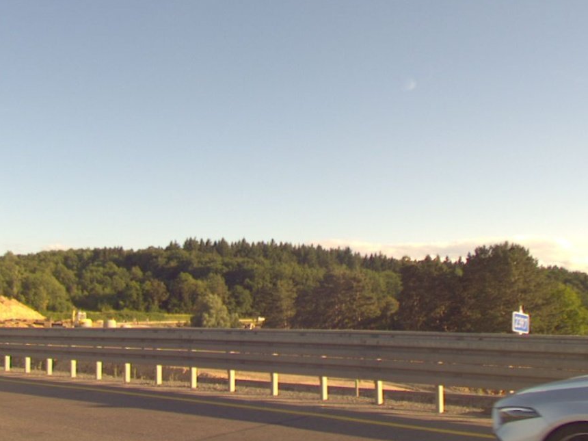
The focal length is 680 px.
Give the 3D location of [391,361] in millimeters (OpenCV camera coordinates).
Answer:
(1435, 2029, 10127)

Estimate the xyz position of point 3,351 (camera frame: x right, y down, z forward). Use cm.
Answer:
(-740, 323, 1663)

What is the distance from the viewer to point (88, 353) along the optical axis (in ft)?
47.1

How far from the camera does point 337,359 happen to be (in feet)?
34.9

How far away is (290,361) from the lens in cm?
1112

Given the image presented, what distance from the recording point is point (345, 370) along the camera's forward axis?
34.6 feet

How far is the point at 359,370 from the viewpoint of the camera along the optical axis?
1038 cm

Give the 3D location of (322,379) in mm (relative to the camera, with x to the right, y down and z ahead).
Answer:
(457, 2463, 10773)

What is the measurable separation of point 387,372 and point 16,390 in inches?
306

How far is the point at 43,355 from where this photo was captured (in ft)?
50.9

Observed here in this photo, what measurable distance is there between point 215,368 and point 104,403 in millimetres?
2079

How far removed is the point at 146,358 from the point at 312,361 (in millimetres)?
4006

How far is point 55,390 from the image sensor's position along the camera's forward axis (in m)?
13.1

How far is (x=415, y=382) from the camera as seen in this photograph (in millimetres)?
9917

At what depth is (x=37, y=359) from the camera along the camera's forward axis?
15756 mm

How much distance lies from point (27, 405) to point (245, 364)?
3.76m

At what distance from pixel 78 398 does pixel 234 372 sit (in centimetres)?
281
